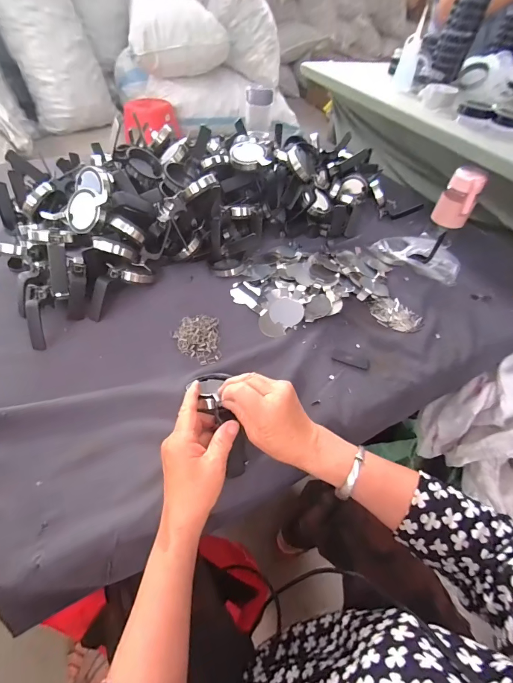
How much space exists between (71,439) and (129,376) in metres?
0.10

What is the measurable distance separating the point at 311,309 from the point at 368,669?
41.9 cm

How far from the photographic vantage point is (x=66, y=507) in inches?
13.68

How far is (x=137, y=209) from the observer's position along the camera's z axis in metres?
0.55

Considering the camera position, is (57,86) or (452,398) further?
(57,86)

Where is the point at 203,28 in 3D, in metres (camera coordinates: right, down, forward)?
(-0.301, -1.783, 1.859)

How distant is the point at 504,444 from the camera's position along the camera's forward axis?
609mm

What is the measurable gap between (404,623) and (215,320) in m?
0.41

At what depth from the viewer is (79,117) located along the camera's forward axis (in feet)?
7.08

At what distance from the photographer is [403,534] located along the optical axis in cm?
33.1

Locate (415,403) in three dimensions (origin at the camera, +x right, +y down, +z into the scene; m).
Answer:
(0.236, 0.092, 0.484)

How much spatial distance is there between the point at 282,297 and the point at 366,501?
33.3cm

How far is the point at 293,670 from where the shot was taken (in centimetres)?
31.6

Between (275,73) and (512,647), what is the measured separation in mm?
2749

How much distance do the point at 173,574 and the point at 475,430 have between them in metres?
0.67

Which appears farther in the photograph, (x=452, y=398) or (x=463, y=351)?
(x=452, y=398)

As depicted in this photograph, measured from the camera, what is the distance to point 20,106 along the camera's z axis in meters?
2.08

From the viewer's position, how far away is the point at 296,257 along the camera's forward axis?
2.076 ft

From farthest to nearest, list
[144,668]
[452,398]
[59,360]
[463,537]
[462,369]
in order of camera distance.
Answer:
[452,398] > [462,369] > [59,360] > [463,537] > [144,668]

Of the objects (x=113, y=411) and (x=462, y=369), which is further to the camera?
(x=462, y=369)

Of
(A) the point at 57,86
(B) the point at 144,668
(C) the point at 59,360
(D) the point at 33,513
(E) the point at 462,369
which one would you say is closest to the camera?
(B) the point at 144,668

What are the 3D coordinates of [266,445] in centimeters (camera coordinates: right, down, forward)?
(1.1, 11.0, 34.2)

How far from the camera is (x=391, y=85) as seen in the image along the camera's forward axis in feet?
2.83
